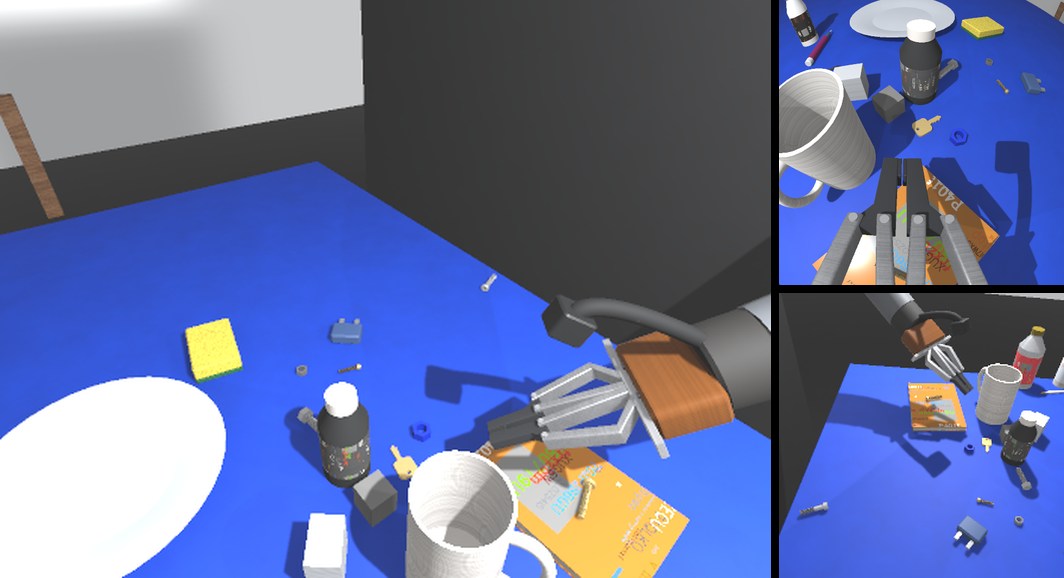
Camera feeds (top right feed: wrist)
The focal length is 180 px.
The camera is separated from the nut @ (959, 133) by 8.8 in.
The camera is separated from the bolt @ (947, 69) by 10.4 in.
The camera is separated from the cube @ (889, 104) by 8.2 in.
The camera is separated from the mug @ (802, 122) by 6.1 in.
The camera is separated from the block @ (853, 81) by 8.2 in.
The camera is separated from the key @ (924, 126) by 8.9 in.
